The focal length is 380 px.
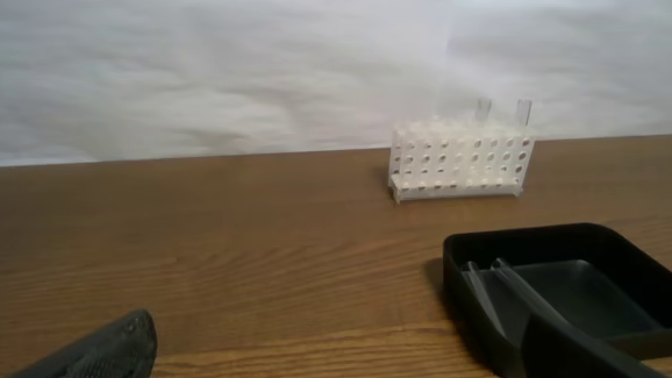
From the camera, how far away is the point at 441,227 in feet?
1.469

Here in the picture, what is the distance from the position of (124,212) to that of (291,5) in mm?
356

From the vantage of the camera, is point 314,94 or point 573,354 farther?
point 314,94

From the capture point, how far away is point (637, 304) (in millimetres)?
338

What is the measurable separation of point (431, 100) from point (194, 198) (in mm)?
407

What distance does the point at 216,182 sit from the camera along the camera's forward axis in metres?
0.541

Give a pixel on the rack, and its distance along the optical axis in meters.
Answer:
(460,165), 0.482 meters

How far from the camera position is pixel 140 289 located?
1.153ft

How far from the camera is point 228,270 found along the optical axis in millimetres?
376

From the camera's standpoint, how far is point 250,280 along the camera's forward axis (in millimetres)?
364

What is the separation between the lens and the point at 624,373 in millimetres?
65

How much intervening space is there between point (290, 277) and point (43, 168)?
0.472 m

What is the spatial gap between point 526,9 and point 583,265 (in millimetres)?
411

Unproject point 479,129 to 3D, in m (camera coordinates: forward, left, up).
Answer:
(0.481, -0.184, 0.076)

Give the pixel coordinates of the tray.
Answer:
(565,289)

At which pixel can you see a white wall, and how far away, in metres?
[205,65], 0.554 metres

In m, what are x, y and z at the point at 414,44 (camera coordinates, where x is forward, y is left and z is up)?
(0.583, -0.121, 0.223)

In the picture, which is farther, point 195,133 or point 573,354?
point 195,133

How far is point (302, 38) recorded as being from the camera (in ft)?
1.820

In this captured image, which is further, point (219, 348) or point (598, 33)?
point (598, 33)
